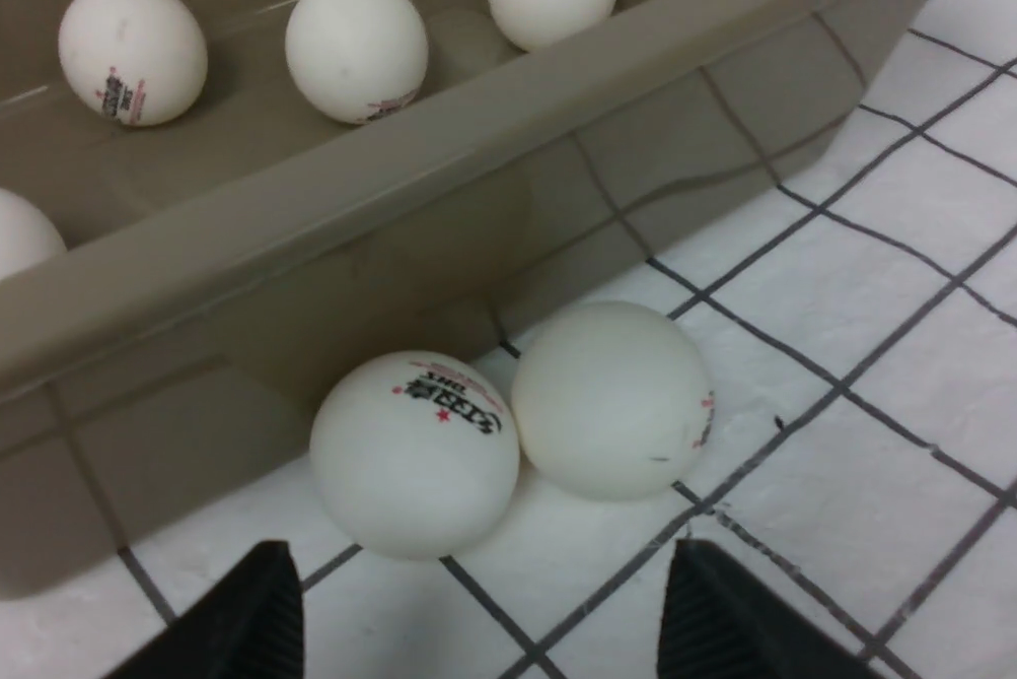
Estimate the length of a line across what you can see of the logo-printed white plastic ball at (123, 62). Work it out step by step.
Physical size ≈ 3.9 cm
Edges: (61, 62), (207, 62)
Size in pixels = 207 - 61 = 146 px
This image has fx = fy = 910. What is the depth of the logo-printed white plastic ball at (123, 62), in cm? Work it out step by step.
Depth = focal length * physical size / size in pixels = 910 * 3.9 / 146 = 24.3 cm
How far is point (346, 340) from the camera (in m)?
0.161
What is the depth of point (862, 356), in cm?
21.8
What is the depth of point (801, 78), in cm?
19.7
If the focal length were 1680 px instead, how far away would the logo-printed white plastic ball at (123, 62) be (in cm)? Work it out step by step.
Depth = focal length * physical size / size in pixels = 1680 * 3.9 / 146 = 44.9 cm
